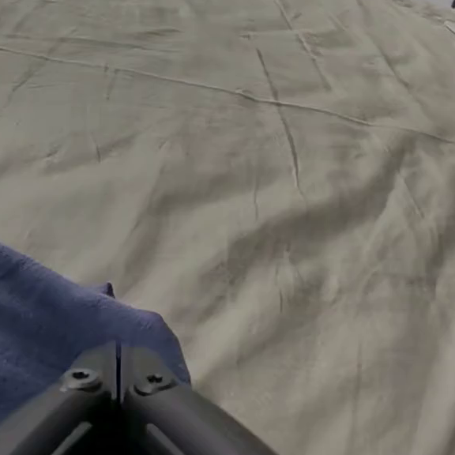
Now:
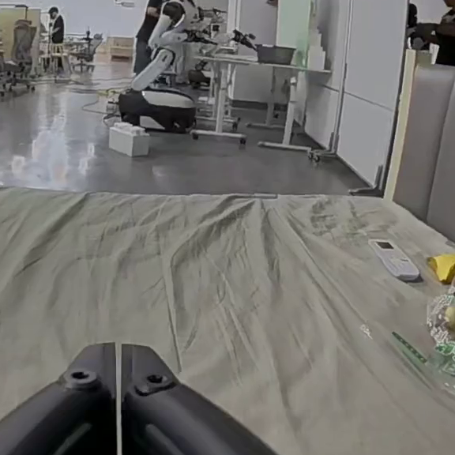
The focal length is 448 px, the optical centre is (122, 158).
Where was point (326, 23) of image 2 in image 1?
out of view
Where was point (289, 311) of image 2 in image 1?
[382, 28]
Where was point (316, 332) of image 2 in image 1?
[409, 45]
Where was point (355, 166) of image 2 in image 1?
hidden
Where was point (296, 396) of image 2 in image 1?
[401, 70]
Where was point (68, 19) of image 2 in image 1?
out of view
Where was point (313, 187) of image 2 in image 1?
hidden
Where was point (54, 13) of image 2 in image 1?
out of view
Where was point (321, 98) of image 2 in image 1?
out of view
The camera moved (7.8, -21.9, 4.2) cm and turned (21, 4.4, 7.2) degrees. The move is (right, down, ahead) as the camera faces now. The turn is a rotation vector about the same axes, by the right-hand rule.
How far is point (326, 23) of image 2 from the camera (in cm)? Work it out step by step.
Same point in image 1: out of view, so can't triangulate
Depth by eye ≈ 357.8 cm
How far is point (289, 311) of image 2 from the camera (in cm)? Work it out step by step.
Same point in image 1: (382, 28)
Lens distortion: too large to triangulate
Depth by eye ≈ 56.3 cm
